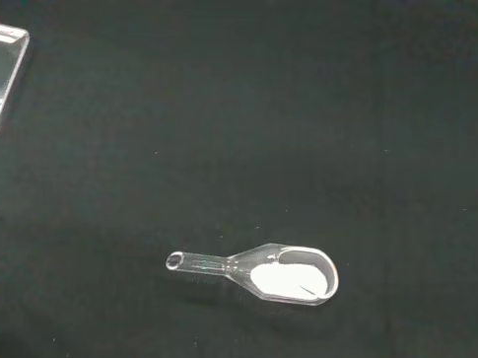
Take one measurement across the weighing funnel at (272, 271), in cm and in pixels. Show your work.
Real span: about 11.0 cm
Edge pixels: (165, 260), (338, 279)
Span in the image = sqrt((338 - 165)^2 + (279 - 260)^2) = 174 px
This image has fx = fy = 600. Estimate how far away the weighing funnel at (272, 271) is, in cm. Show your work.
Depth = focal length * real span / span in the image = 600 * 11.0 / 174 = 37.9 cm
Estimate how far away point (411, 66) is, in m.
0.520
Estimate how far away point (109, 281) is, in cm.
35.7
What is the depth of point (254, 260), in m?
0.374
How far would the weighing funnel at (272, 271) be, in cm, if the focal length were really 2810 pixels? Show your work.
Depth = focal length * real span / span in the image = 2810 * 11.0 / 174 = 177.6 cm
